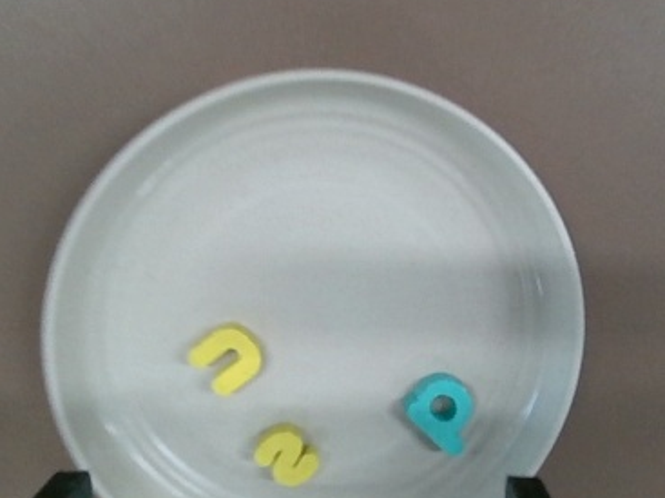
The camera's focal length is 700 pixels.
The beige plate at (310, 198) — depth? 26.9 cm
Is the spot at pixel (78, 153) more distant from the camera than 58 cm? Reply YES or NO. NO
Give an estimate of the distance between the beige plate at (310, 198) and the spot at pixel (502, 234). 7.5 cm
Compute the depth of the spot at pixel (216, 247) in camera coordinates. 26.9 cm
What's the z-distance of the spot at pixel (401, 495) from the camera? 29.1 cm
How far does the spot at pixel (658, 160) lie from the point of view of this shot? 28.4 cm
Depth reading at the spot at pixel (200, 86)? 26.4 cm
Please tell me the depth of the spot at pixel (15, 258) as seen from the camera. 27.0 cm
